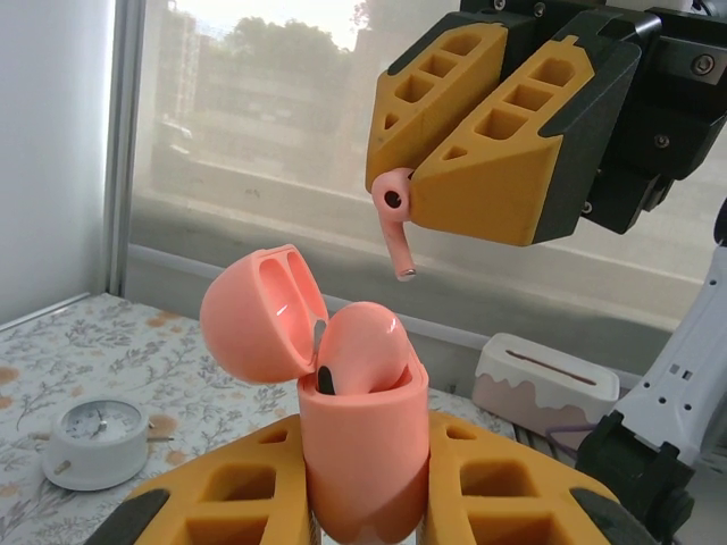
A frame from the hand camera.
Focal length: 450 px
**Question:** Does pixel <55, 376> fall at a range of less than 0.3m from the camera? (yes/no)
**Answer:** no

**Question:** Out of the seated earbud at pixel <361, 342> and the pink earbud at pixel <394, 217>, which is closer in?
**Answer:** the seated earbud

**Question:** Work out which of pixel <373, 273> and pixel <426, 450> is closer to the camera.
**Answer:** pixel <426, 450>

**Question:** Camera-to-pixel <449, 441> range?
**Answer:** 0.074m

